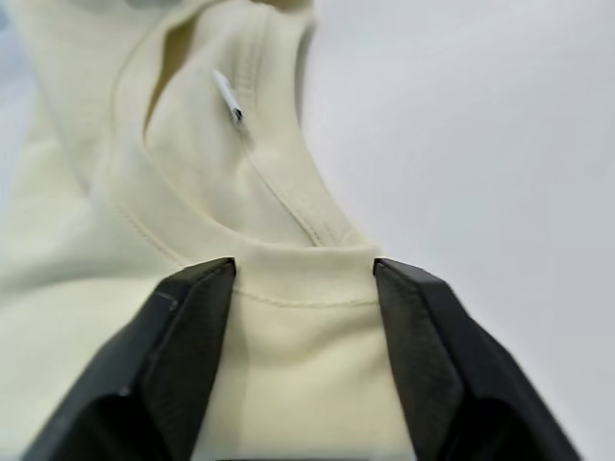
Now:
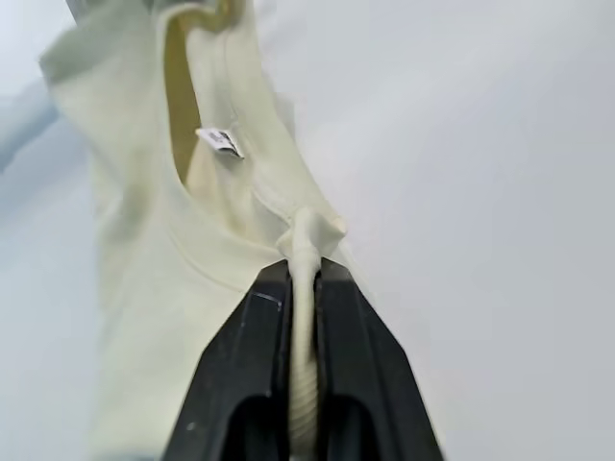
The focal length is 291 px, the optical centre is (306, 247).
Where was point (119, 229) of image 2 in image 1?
[72, 156]
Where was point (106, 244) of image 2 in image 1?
[54, 174]
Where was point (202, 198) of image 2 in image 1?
[179, 123]
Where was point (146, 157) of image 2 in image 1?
[112, 67]
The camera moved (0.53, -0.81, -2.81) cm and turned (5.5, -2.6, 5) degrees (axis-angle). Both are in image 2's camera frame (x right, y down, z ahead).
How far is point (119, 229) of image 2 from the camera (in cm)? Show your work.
In image 1: (72, 156)
Lens distortion: small
Corrected for the turn = (72, 156) rotated by (-5.5, 2.6, -5) degrees = (92, 207)
Disparity in x = 92 - 119 = -27 px
Pixels from centre = 92 - 306 = -214 px
Depth = (focal length · move right - pixels from centre · move ahead) / disparity = (291 · 0.53 - (-214) · (-2.81)) / (-27) = (154.23 - 601.34) / (-27) = -447.11 / (-27) = 16.6 cm
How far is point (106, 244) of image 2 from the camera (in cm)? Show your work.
In image 1: (54, 174)
Lens distortion: small
Corrected for the turn = (54, 174) rotated by (-5.5, 2.6, -5) degrees = (76, 226)
Disparity in x = 76 - 106 = -30 px
Pixels from centre = 76 - 306 = -230 px
Depth = (focal length · move right - pixels from centre · move ahead) / disparity = (291 · 0.53 - (-230) · (-2.81)) / (-30) = (154.23 - 646.3) / (-30) = -492.07 / (-30) = 16.4 cm
